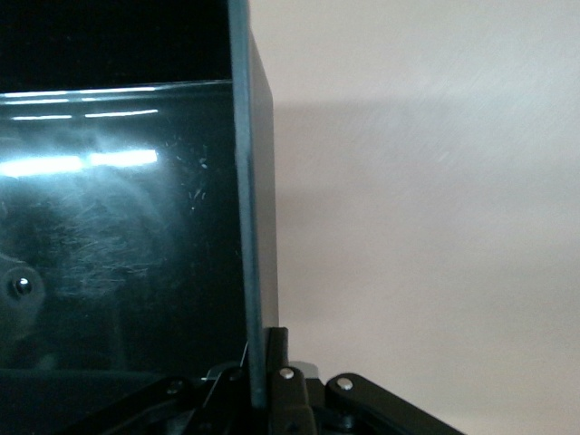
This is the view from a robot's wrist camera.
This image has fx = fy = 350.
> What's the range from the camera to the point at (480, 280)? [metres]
about 0.278 m
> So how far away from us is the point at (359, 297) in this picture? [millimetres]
about 293 mm
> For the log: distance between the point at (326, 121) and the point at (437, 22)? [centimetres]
about 10.5 cm
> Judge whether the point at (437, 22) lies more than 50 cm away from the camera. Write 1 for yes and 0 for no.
0
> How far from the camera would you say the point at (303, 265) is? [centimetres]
about 29.4 cm
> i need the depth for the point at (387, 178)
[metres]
about 0.274 m
